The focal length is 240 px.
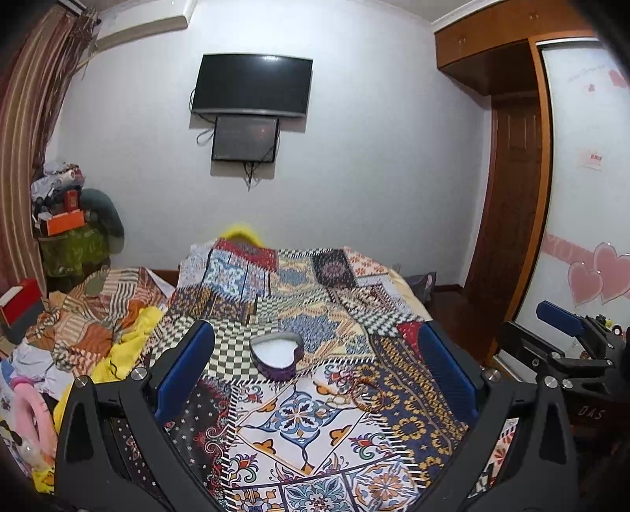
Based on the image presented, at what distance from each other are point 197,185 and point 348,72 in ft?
4.279

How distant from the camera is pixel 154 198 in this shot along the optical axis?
1.342 m

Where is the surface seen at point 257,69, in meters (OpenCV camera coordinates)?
(-0.365, -1.154, 1.163)

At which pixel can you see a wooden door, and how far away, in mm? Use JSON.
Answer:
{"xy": [508, 205], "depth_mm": 1556}

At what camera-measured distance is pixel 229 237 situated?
5.099 ft

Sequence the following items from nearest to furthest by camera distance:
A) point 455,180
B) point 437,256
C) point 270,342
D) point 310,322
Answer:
point 270,342 → point 310,322 → point 455,180 → point 437,256

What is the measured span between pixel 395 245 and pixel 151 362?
1818 mm

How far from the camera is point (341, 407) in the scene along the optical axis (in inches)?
11.23

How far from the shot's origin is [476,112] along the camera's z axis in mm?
1631

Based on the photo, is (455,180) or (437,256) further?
(437,256)

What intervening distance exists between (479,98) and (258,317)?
2.620 m

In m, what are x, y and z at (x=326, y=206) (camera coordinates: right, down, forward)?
(0.073, -0.323, 1.640)

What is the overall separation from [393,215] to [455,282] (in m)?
1.114

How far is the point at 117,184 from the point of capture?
1.224 m

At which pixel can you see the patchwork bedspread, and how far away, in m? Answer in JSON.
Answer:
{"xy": [307, 440], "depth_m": 0.224}

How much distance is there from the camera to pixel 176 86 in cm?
112.3

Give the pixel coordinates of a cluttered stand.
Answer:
[71,236]

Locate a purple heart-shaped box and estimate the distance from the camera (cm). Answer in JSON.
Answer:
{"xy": [276, 357], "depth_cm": 39.6}

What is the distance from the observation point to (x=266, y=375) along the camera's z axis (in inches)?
14.73

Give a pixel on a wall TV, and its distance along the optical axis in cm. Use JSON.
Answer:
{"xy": [252, 86], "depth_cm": 120.1}

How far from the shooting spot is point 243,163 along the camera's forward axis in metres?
1.425

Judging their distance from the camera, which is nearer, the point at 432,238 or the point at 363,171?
the point at 363,171
